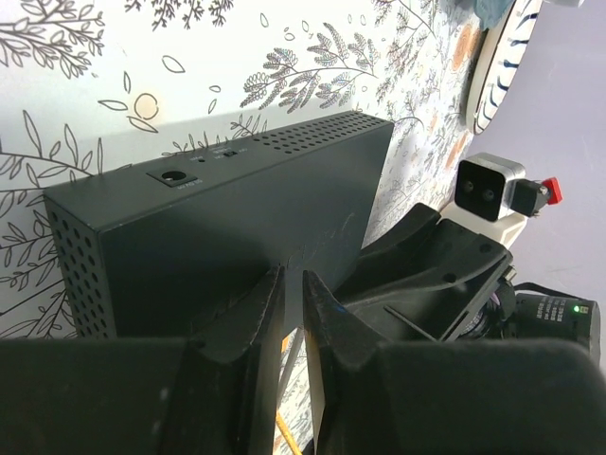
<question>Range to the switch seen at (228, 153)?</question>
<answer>12.4 cm</answer>
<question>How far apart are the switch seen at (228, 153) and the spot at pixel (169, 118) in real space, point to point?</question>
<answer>2.2 cm</answer>
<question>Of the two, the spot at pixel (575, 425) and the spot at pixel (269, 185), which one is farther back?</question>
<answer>the spot at pixel (269, 185)</answer>
